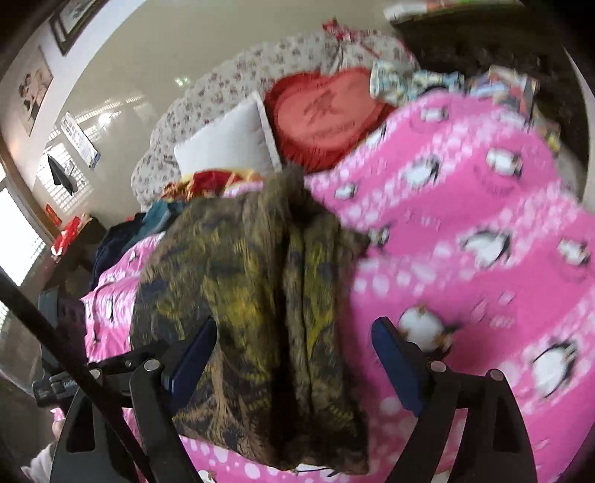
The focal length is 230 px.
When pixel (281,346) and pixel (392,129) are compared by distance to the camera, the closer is pixel (281,346).
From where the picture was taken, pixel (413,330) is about 13.7 cm away.
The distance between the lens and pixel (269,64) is 57.1 cm.
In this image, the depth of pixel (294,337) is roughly 13.5 cm.
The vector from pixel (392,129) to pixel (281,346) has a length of 34.1 cm.
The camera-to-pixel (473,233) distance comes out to 16.4 cm.
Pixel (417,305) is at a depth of 14.1 cm.
